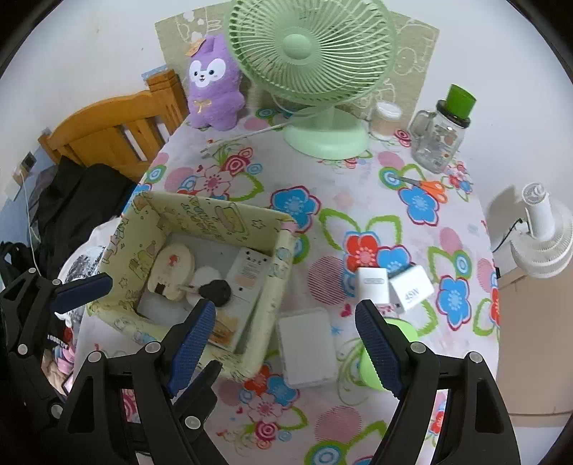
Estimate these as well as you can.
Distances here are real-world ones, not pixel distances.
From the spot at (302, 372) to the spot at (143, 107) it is 67.8 cm.
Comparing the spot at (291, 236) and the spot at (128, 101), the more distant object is the spot at (128, 101).
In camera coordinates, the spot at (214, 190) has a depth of 34.5 cm.
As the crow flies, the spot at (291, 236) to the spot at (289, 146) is 25.7 cm.
